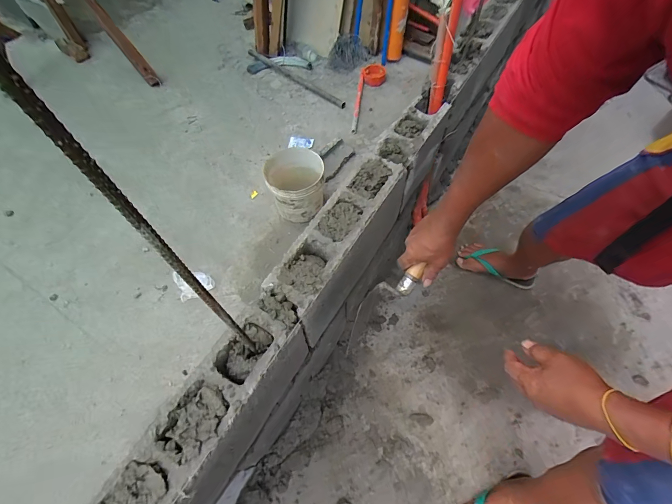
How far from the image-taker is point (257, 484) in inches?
30.06

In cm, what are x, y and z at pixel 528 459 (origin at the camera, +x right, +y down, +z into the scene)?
(47.7, 51.4, 81.1)

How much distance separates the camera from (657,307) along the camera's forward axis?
39.61 inches

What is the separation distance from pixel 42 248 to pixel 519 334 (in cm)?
166.7

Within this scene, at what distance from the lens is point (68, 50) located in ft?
6.235

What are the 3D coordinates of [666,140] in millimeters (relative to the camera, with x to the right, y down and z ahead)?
(483, -163, 478)

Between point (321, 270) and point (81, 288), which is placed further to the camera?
point (81, 288)

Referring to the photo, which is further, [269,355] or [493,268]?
[493,268]

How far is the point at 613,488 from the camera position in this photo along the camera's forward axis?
0.420 m

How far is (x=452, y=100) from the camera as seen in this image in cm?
79.4

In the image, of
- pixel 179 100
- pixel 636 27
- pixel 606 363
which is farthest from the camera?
pixel 179 100

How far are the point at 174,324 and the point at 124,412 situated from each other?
25.9 centimetres

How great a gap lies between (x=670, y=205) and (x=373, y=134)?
3.684 feet

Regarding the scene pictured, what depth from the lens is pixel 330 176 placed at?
1293 mm

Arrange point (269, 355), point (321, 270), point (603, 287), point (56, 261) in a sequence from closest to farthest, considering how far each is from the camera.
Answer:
point (269, 355)
point (321, 270)
point (603, 287)
point (56, 261)

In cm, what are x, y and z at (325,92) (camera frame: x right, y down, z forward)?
(-4.9, -76.5, 156.7)

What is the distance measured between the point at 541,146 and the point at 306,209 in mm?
825

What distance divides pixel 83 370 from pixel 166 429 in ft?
2.445

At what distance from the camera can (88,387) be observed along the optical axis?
0.945m

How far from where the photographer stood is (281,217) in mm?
1217

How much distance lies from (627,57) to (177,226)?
1.262 meters

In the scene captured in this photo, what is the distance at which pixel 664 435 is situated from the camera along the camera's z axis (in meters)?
0.300

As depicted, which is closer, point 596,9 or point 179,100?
point 596,9
